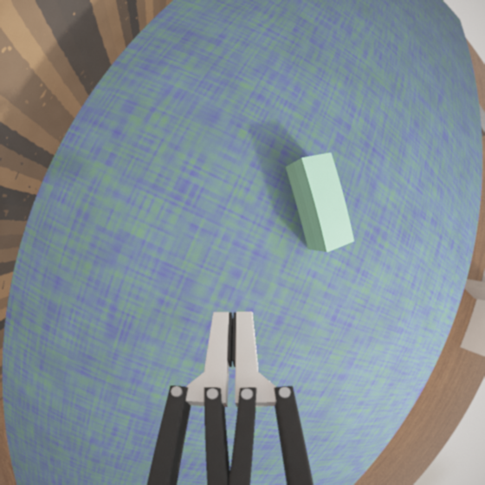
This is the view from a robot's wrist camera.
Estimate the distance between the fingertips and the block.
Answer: Around 125 mm
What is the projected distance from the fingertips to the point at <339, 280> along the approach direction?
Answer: Around 92 mm
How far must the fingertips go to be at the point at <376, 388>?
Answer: Around 301 mm
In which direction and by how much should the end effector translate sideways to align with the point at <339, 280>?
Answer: Right 107 mm
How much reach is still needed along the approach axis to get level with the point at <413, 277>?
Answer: Around 112 mm
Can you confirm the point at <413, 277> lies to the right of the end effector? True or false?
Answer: True
